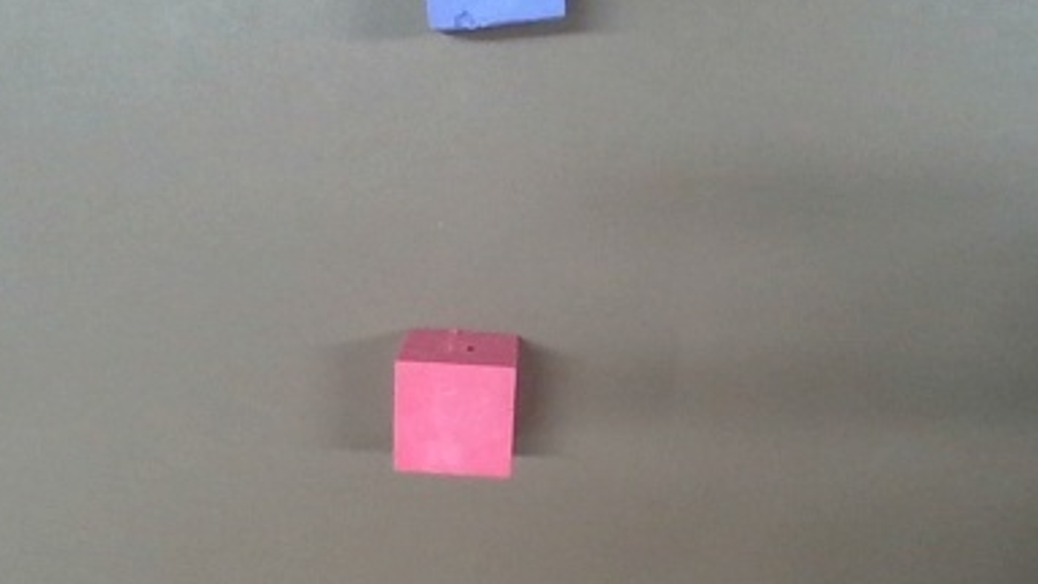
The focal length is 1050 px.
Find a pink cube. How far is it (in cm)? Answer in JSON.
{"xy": [458, 404], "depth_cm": 52.2}
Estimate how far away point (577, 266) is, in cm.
55.9
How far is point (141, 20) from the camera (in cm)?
52.2
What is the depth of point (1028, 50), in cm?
52.6
